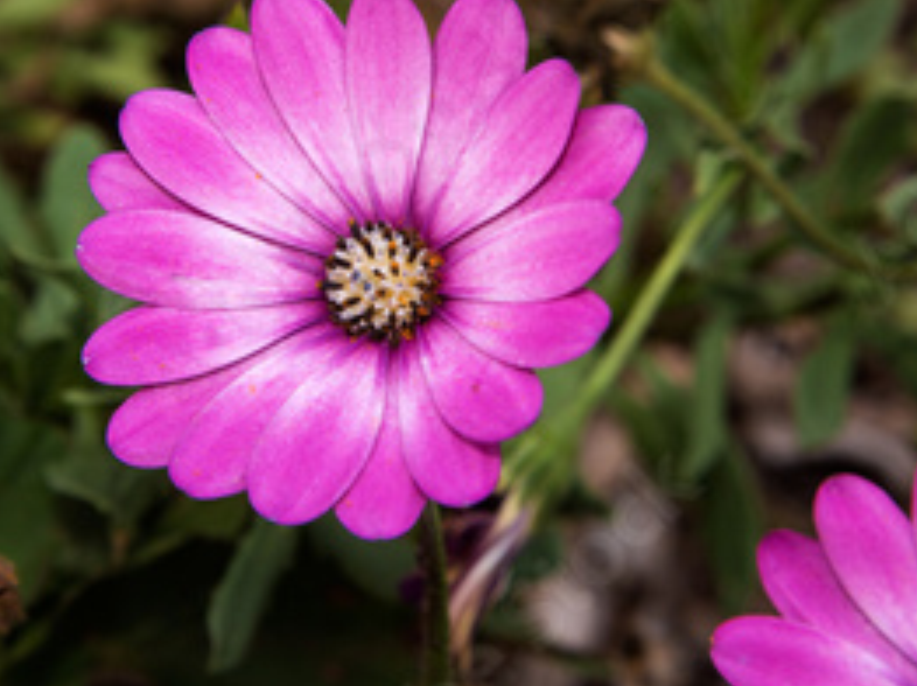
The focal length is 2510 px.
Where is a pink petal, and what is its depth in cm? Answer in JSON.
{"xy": [386, 92], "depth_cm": 26.5}
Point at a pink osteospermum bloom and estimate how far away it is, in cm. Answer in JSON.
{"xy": [351, 253], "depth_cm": 27.0}
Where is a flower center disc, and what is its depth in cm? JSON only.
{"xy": [379, 281], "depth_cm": 26.6}
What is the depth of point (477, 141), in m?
0.263
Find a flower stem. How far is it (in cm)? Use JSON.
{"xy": [624, 341], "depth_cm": 30.0}
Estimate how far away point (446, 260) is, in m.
0.267
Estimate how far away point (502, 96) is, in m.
0.260
